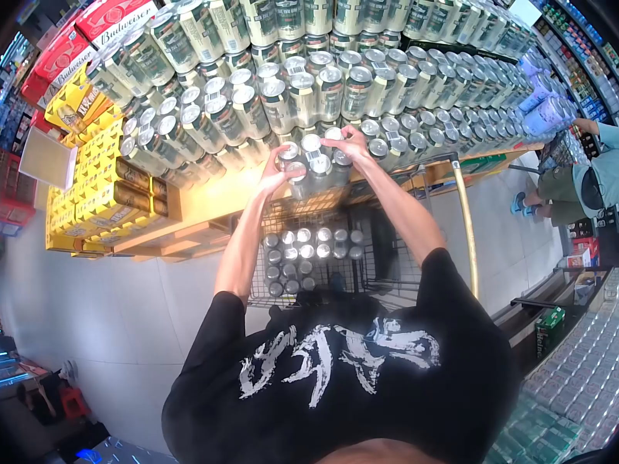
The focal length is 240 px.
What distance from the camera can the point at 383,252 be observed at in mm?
850

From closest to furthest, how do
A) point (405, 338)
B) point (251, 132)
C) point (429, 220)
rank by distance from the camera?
point (405, 338)
point (429, 220)
point (251, 132)

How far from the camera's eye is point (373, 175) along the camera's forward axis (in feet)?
1.594

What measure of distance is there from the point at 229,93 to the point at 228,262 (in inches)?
15.30

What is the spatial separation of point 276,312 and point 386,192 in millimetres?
456

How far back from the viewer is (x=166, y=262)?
1.362m

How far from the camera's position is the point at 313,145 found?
1.959 ft

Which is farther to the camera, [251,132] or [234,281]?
[251,132]

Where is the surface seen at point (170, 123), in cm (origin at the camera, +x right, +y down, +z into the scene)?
(-32.4, -25.0, 43.8)

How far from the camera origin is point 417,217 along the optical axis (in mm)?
418

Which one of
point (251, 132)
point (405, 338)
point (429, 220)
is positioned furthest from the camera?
point (251, 132)

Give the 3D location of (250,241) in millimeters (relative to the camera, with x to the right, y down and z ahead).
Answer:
(-121, 20, 475)

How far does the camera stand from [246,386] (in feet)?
0.771

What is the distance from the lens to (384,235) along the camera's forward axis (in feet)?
2.764

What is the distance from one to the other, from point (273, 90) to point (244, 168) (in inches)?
13.57

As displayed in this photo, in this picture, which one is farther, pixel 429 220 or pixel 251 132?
pixel 251 132

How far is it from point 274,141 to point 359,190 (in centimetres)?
41.3

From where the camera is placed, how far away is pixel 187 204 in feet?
2.453

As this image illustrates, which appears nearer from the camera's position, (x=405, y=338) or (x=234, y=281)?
(x=405, y=338)

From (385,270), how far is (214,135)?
28.53 inches

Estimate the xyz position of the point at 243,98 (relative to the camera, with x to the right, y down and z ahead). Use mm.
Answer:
(-144, -291, 443)

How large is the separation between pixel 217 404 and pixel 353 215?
0.997 m

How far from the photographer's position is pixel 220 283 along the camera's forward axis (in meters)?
0.418
